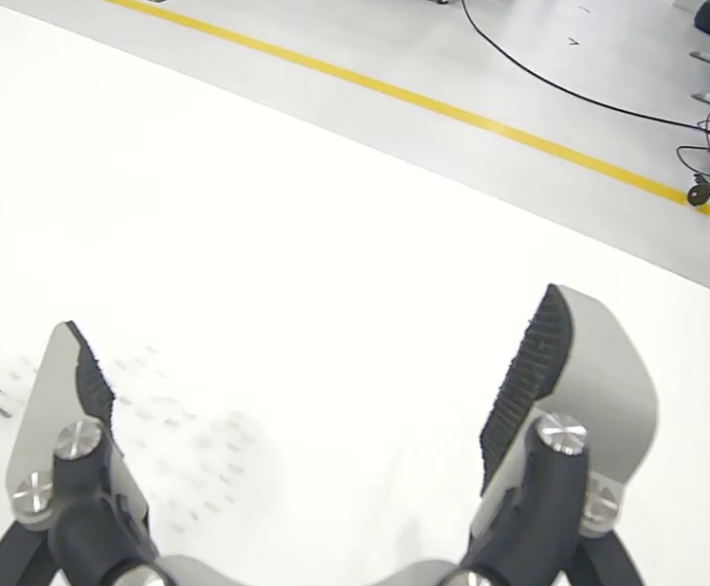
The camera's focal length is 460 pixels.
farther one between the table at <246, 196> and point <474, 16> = point <474, 16>
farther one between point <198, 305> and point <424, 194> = point <424, 194>
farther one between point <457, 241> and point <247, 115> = point <247, 115>
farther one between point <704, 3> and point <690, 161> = point <704, 3>
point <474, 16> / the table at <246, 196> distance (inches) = 117.5
